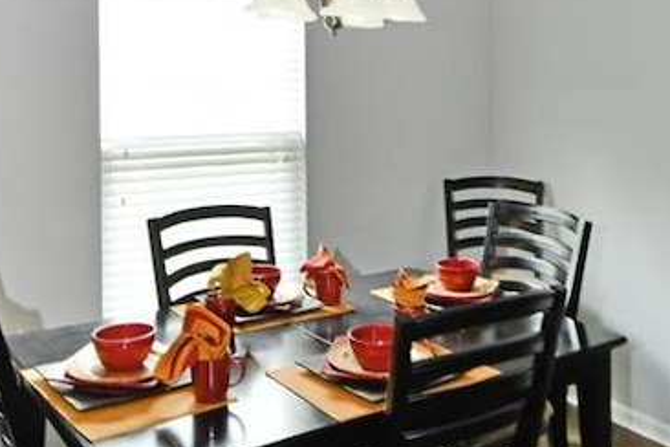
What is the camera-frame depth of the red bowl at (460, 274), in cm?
264.5
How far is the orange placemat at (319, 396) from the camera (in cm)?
191.9
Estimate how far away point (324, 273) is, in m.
2.646
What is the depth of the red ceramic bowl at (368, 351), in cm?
196.1
